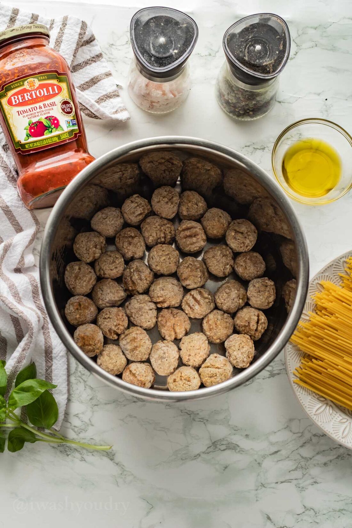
- Give me the depth of the pepper grinder seen at [252, 65].
- 56.5 cm.
- distance camera the pot rim seen at [105, 165]
- 51.5 cm.
- what is distance between the pot rim seen at [105, 165] and the pepper grinder seen at [252, 65]
- 17.4 cm.
- Less than 100 cm between the lens and the black grinder cap seen at [162, 40]?
- Yes.
- the surface at [320, 91] or the surface at [37, 70] nearer to camera
- The surface at [37, 70].
